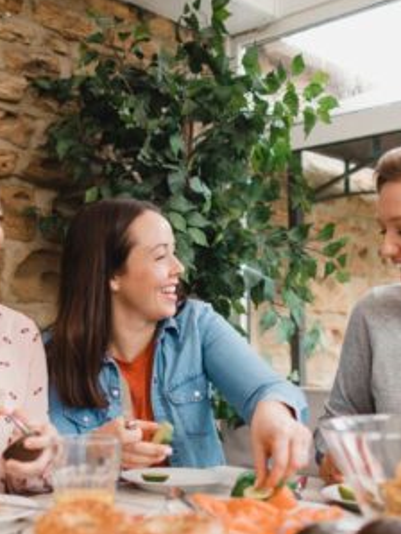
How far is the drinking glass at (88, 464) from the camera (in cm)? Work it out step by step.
Edges: (49, 470), (120, 470)
True size ≈ 10.5 cm
Size in pixels = 120 − 49 = 71 px
Focal length ≈ 780 px
Depth = focal length × true size / size in pixels = 780 × 10.5 / 71 = 115.4 cm
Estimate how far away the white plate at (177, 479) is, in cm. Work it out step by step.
Edges: (121, 479), (221, 479)
True size ≈ 19.9 cm
Size in pixels = 221 − 121 = 100 px
Depth = focal length × true size / size in pixels = 780 × 19.9 / 100 = 155.2 cm
